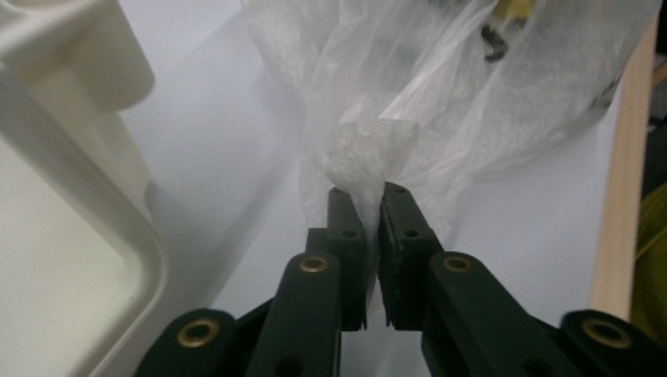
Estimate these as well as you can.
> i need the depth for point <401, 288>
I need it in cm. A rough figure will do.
~8 centimetres.
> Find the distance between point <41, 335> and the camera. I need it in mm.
~104 millimetres.
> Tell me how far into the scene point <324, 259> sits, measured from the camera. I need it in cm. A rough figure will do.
~7 centimetres.
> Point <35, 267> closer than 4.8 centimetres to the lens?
Nope.
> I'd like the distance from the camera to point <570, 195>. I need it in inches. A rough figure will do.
~6 inches.
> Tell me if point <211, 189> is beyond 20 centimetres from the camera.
Nope.
